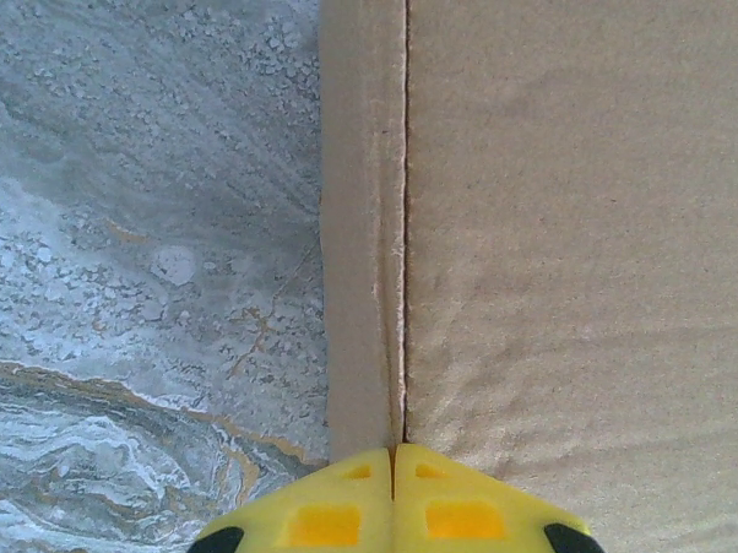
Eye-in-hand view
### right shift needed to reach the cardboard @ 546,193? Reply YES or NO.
YES.

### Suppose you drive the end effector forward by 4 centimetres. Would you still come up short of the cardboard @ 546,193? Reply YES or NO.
YES.

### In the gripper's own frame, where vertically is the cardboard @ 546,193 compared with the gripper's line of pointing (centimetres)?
Up by 3.8 centimetres.

